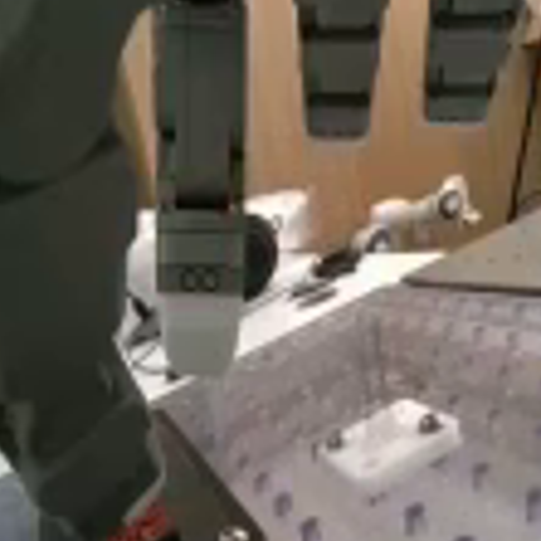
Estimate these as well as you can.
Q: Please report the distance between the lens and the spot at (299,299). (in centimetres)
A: It's roughly 90.8 cm from the lens.
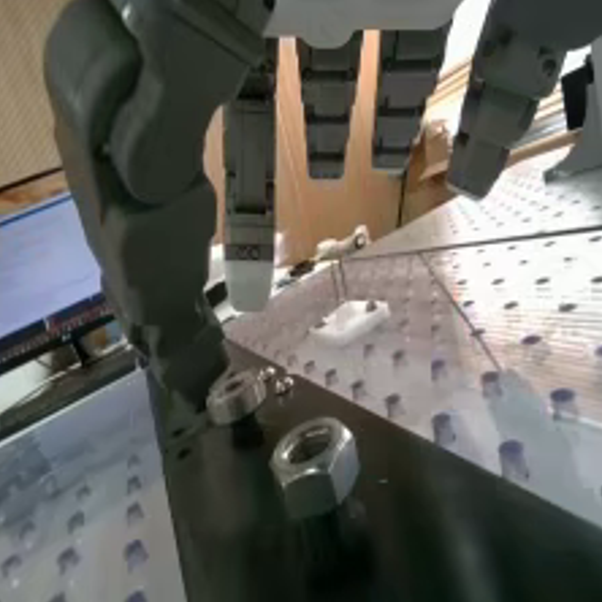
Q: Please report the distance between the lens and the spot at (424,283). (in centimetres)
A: It's roughly 25.6 cm from the lens.
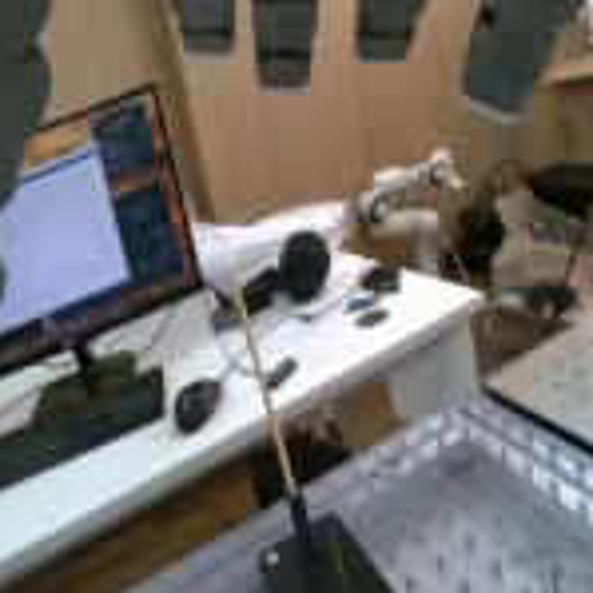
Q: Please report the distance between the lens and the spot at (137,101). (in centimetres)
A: It's roughly 101.3 cm from the lens.
